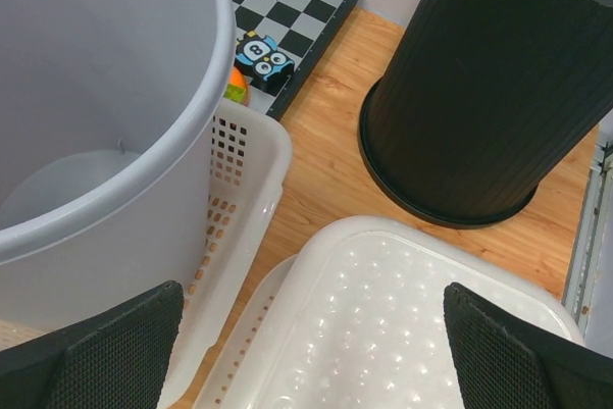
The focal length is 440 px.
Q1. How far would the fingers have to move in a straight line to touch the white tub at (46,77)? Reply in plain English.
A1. The Euclidean distance from the gripper fingertips to the white tub at (46,77) is 13.3 in.

